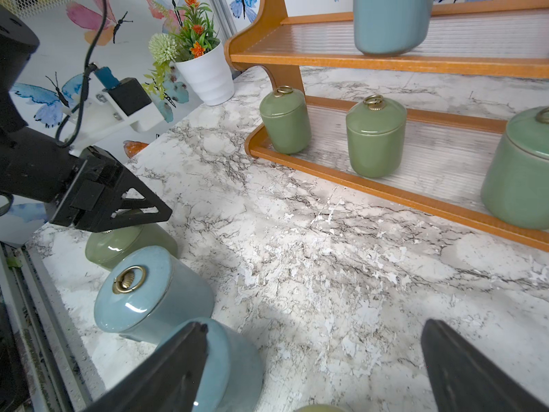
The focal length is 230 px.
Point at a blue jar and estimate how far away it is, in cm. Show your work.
Location: (390, 23)
Opposite edges: (353, 27), (428, 27)
Size in the image = 428 − 353 = 75 px
Physical size ≈ 7.0 cm
Distance = focal length × physical size / size in the image = 230 × 7.0 / 75 = 21.5 cm
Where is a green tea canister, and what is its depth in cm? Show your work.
Location: (283, 107)
Opposite edges: (264, 124), (307, 115)
Size in the image = √((307 − 264)² + (124 − 115)²) = 44 px
Physical size ≈ 7.0 cm
Distance = focal length × physical size / size in the image = 230 × 7.0 / 44 = 36.6 cm
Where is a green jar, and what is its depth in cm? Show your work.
Location: (376, 117)
Opposite edges: (347, 136), (404, 136)
Size in the image = 404 − 347 = 57 px
Physical size ≈ 6.9 cm
Distance = focal length × physical size / size in the image = 230 × 6.9 / 57 = 27.8 cm
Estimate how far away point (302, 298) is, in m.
0.266
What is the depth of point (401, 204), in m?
0.292
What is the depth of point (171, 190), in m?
0.445
